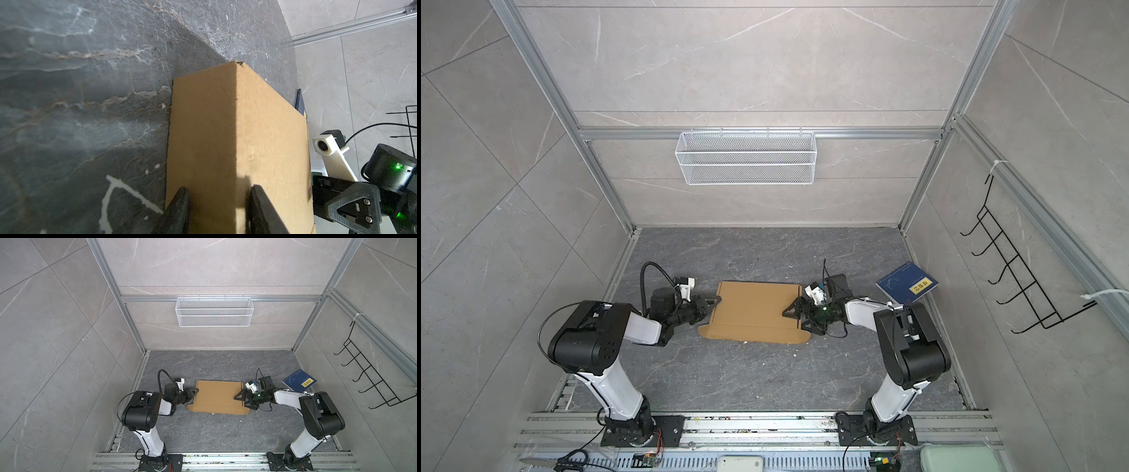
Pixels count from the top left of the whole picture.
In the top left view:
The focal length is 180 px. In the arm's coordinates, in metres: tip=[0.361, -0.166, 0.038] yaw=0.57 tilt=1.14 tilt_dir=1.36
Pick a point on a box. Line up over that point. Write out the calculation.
Box: at (241, 127)
Spot straight below the gripper: (217, 200)
Gap right in the picture ≈ -0.002 m
Gap up in the picture ≈ 0.036 m
Picture right, in the arm's axes = (cos(yaw), sin(yaw)) = (cos(0.57), sin(0.57)) = (0.842, 0.540)
Picture up, in the arm's axes = (-sin(yaw), cos(yaw)) = (-0.540, 0.842)
Move = gap right × picture right + gap up × picture up = -0.002 × (0.842, 0.540) + 0.036 × (-0.540, 0.842) = (-0.021, 0.029) m
Goal = tip + move = (0.361, -0.166) + (-0.021, 0.029) = (0.340, -0.137) m
Distance to move = √((-0.021)² + 0.029²) = 0.036 m
Lined up before moving (within 0.02 m)? 0.036 ≥ 0.02, so no
